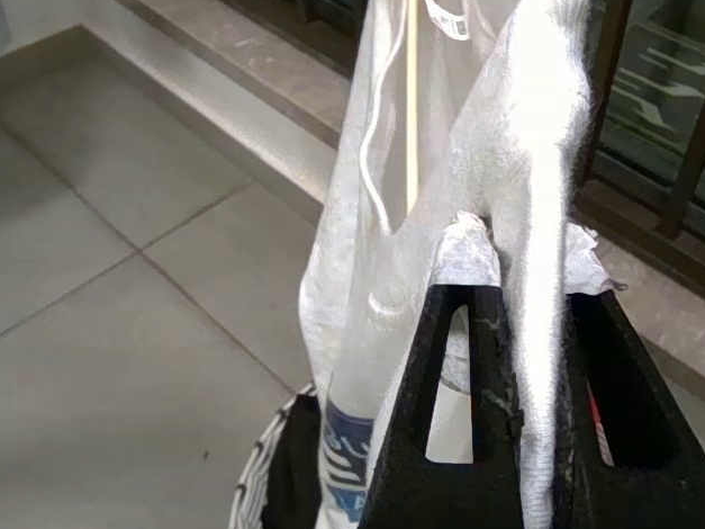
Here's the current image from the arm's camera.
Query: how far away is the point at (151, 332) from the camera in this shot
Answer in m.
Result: 1.27 m
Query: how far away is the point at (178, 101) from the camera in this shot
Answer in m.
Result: 1.51 m
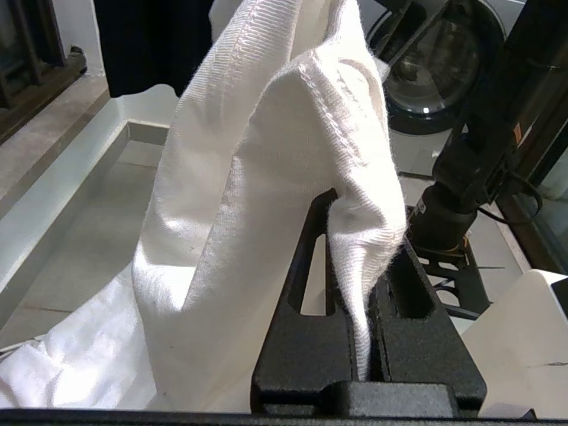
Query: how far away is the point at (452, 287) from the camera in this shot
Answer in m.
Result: 0.53 m
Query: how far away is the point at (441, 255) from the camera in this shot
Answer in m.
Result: 0.56 m
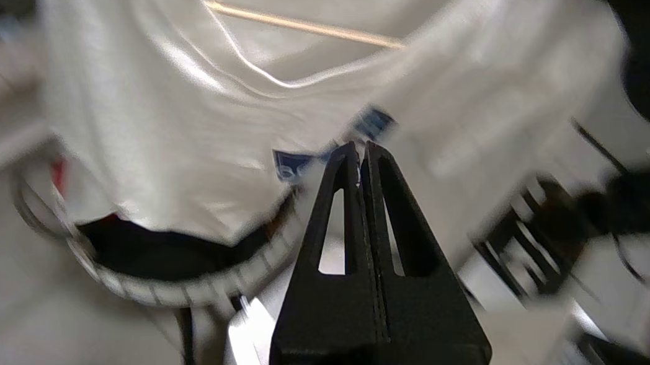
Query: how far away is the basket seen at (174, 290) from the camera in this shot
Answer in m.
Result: 0.62 m
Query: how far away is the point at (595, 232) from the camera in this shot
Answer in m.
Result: 0.55 m
